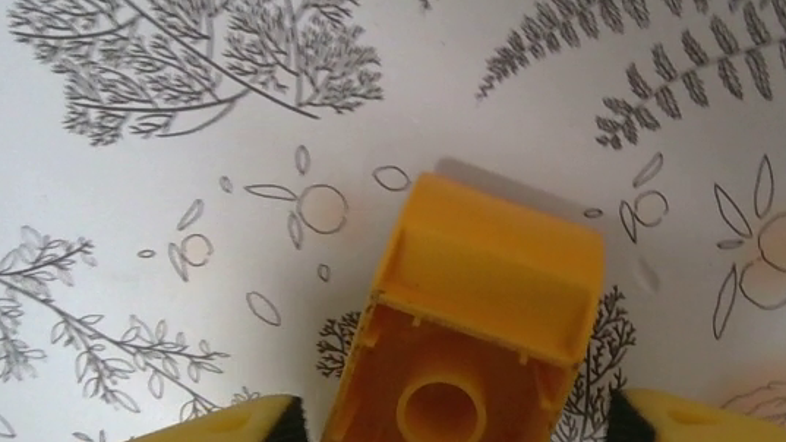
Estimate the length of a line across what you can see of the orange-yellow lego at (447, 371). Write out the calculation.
Physical size ≈ 3.2 cm
Opposite edges: (353, 338), (560, 411)
Apparent size = √((560 − 353)² + (411 − 338)²) = 219 px
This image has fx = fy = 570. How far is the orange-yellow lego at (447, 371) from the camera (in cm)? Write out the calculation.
Distance = focal length × physical size / apparent size = 570 × 3.2 / 219 = 8.3 cm
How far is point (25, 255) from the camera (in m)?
0.11
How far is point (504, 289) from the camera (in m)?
0.08
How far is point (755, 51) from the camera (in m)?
0.09
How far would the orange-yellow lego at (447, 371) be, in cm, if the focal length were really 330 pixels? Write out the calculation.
Distance = focal length × physical size / apparent size = 330 × 3.2 / 219 = 4.8 cm
